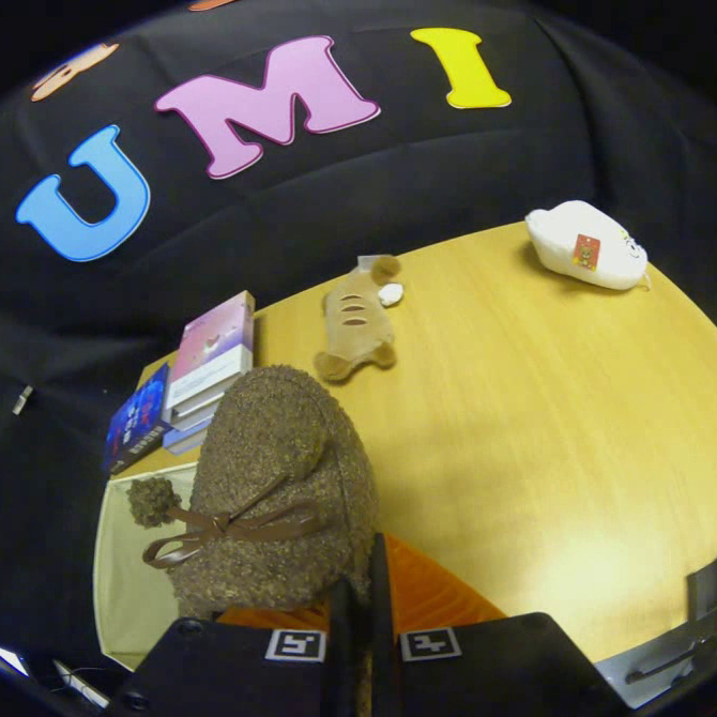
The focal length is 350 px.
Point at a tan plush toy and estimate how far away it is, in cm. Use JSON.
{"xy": [356, 322], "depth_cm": 49.1}
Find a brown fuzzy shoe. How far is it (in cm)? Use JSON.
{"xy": [279, 492], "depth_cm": 11.5}
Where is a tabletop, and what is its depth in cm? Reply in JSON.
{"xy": [589, 460], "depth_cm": 31.4}
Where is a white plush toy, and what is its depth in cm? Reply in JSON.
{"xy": [588, 246], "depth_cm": 34.9}
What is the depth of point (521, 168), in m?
0.570
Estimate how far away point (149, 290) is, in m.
0.677
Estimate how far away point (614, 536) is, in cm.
25.4
